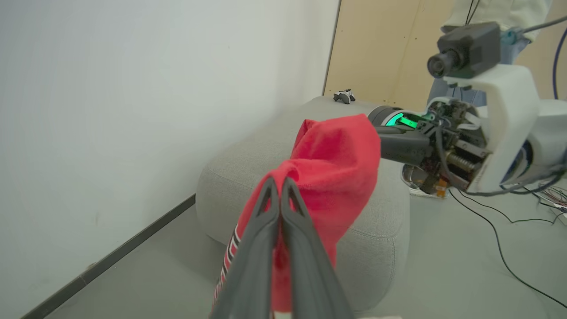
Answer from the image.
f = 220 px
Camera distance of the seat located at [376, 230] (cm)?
48.5 cm
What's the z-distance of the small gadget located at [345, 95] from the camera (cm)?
132.3 cm
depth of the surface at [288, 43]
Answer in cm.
132.0 cm
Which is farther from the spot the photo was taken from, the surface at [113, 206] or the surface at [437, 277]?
the surface at [437, 277]
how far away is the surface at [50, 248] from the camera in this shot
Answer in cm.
53.8 cm
